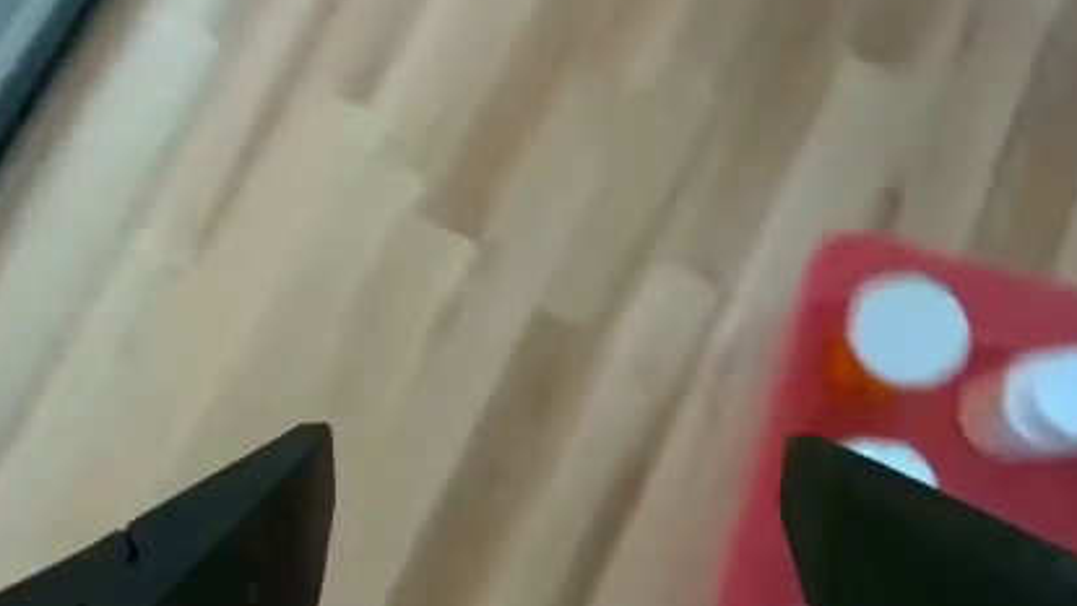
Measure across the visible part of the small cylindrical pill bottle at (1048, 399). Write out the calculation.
True size ≈ 4.6 cm
Edges: (1048, 349), (1048, 459)
Apparent size = 459 - 349 = 110 px
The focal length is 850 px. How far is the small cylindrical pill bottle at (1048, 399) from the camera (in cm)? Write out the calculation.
Distance from the camera = focal length * true size / apparent size = 850 * 4.6 / 110 = 35.5 cm
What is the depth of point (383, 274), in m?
0.445
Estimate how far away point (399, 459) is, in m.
0.423
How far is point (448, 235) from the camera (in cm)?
44.5
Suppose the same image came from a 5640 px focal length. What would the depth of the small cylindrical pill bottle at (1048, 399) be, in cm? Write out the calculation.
Distance from the camera = focal length * true size / apparent size = 5640 * 4.6 / 110 = 235.9 cm
